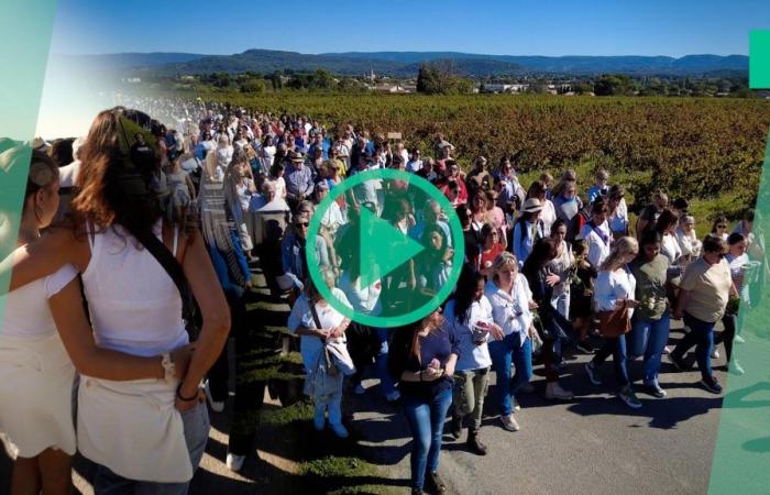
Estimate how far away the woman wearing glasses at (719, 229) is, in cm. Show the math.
Opposite edges: (723, 215), (723, 240)
True size ≈ 27.1 cm
Size in the image = 240 − 215 = 25 px
Focal length ≈ 550 px
Distance from the camera = focal length × true size ÷ size in the image = 550 × 27.1 ÷ 25 = 596.2 cm
